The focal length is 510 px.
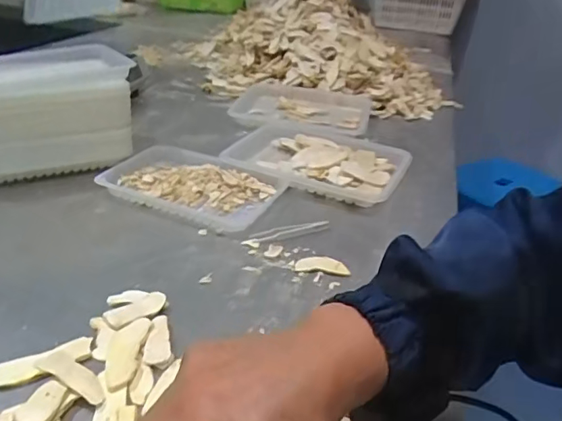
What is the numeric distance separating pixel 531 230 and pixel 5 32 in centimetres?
111.8

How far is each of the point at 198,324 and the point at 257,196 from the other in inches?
10.36

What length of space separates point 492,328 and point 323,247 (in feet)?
1.022

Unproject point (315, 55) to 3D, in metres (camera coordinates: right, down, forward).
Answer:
(0.078, -0.349, 1.152)

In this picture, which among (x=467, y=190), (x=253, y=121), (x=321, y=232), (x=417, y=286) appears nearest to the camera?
(x=417, y=286)

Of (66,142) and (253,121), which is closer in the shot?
(66,142)

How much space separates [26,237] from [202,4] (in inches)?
64.41

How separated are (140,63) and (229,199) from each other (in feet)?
1.648

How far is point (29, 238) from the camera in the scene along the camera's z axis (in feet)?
1.922

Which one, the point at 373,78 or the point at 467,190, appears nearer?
the point at 373,78

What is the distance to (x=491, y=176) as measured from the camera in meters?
1.546

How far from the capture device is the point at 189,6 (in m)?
1.993

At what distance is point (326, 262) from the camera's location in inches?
23.14

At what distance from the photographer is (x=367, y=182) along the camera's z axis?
75.1cm

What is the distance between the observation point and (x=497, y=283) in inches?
12.16

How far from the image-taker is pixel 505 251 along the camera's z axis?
0.323 meters

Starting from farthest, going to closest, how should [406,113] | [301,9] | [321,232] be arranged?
[301,9], [406,113], [321,232]

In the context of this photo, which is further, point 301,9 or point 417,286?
point 301,9

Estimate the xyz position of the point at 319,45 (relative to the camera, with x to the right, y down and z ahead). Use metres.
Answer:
(0.086, -0.375, 1.162)

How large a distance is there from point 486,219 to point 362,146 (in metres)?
0.516

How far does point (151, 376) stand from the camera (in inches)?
16.50

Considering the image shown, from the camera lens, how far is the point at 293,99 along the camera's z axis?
1.087m

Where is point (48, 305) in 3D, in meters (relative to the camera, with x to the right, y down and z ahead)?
(-0.226, 0.093, 0.487)
